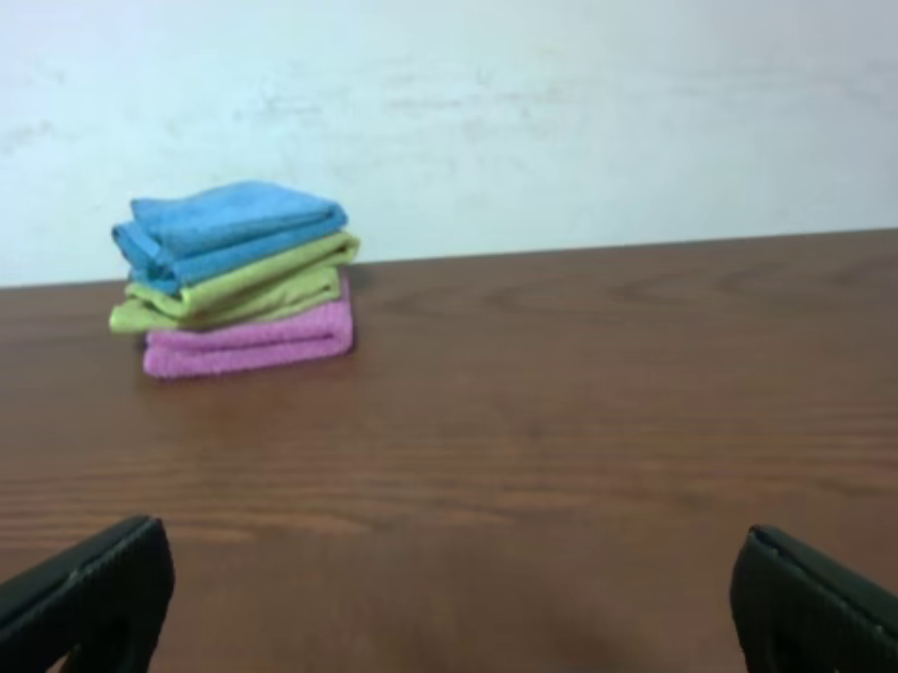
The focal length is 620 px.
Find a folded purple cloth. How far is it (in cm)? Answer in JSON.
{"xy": [246, 344], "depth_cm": 46.5}
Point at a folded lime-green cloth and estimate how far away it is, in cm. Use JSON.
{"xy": [238, 283], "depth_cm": 45.8}
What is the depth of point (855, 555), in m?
0.287
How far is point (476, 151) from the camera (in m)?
0.621
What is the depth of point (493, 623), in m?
0.270
